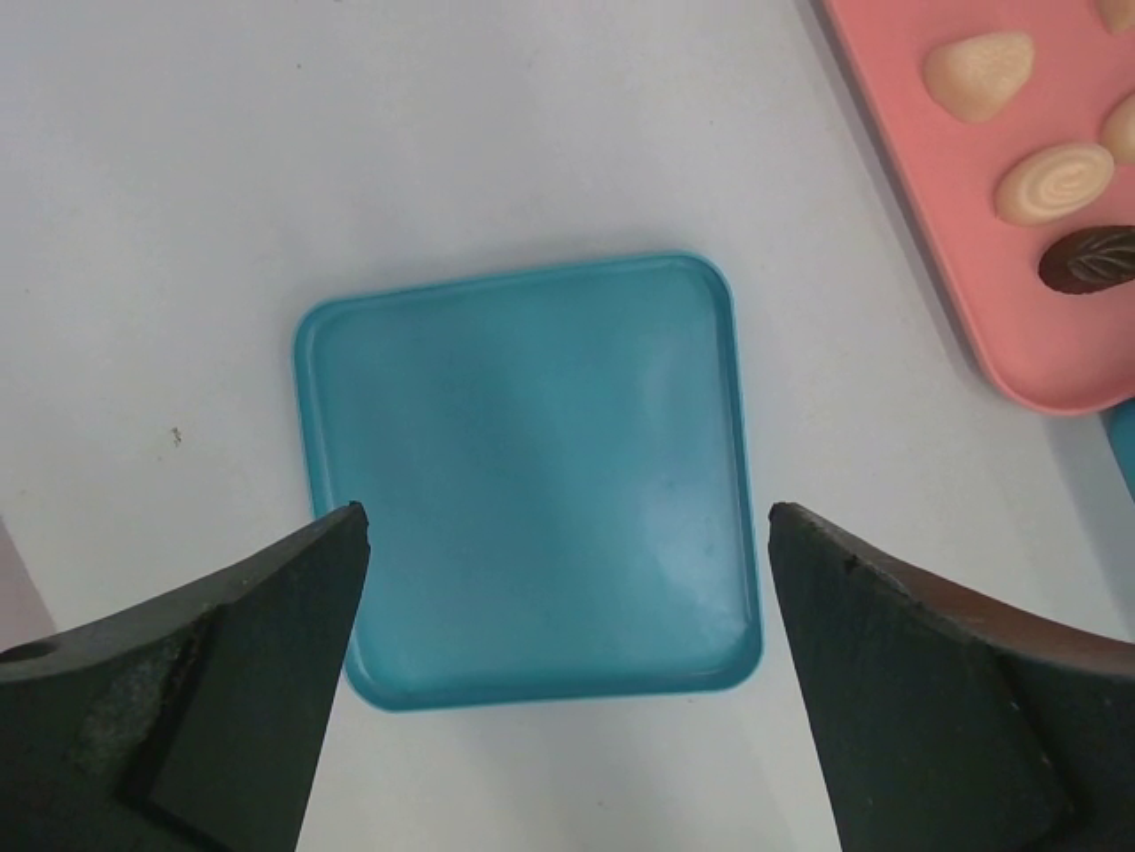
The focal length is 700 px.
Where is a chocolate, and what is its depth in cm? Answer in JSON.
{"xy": [1086, 261], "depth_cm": 25.3}
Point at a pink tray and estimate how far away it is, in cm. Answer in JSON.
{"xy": [1054, 350], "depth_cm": 27.0}
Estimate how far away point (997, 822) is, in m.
0.072
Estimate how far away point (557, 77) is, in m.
0.277
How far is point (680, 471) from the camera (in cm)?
29.4
